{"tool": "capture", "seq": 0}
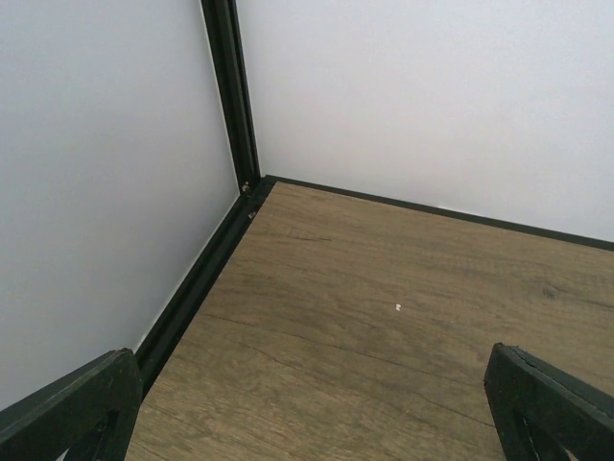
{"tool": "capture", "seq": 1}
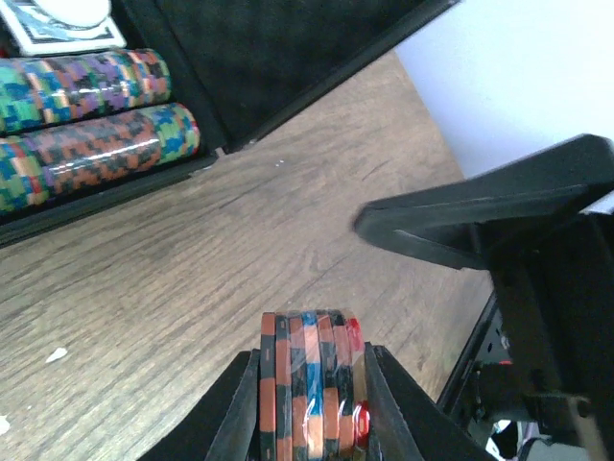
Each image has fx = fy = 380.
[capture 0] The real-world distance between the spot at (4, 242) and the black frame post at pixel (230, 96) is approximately 32 cm.
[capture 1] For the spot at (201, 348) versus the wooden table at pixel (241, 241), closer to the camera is the spot at (201, 348).
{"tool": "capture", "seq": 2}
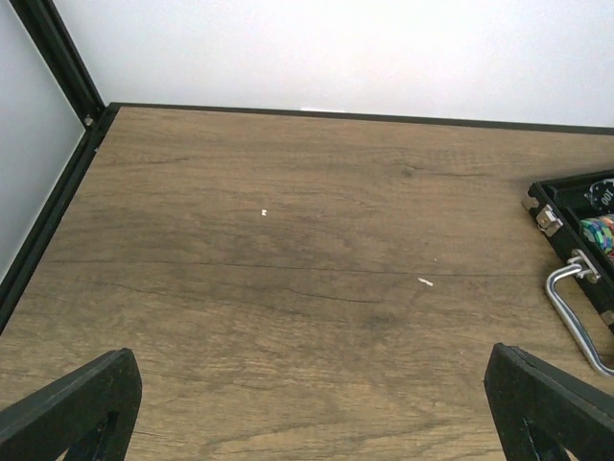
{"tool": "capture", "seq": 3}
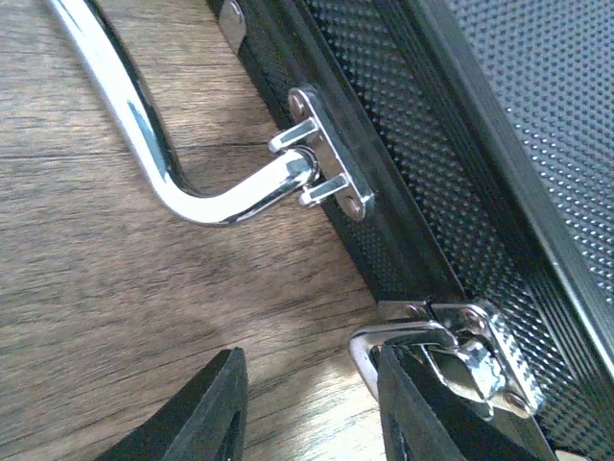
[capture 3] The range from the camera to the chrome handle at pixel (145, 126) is 9 cm.
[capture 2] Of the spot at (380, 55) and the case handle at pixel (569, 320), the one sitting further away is the spot at (380, 55).
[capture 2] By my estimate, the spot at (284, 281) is 36 cm from the camera.
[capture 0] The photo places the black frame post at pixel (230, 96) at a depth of 51 cm.
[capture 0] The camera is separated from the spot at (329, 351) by 39 cm.
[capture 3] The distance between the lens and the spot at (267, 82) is 10 cm.
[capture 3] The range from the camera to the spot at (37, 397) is 8 cm.
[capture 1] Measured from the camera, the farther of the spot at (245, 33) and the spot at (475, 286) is the spot at (475, 286).
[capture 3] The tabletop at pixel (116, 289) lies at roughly 9 cm from the camera.
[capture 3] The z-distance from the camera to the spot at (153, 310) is 9 cm.
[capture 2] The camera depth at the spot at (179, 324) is 34 cm.
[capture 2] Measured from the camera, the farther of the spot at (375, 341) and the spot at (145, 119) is the spot at (145, 119).
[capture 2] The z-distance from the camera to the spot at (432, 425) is 30 cm.
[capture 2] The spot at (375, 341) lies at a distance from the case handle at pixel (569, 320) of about 18 cm.
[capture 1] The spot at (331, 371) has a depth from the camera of 8 cm.
